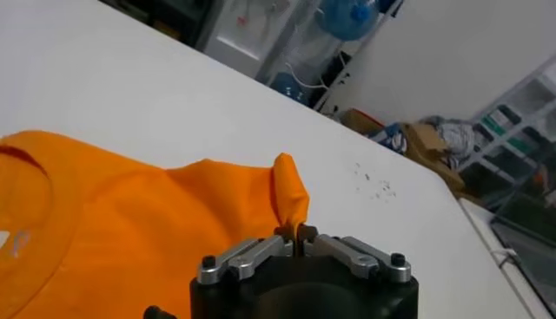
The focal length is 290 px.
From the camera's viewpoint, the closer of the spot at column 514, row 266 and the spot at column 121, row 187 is the spot at column 121, row 187.
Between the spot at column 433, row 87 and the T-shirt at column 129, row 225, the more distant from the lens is the spot at column 433, row 87.
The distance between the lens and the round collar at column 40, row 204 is 0.243 metres.
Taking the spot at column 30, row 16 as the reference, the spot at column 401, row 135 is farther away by 1.692 metres.
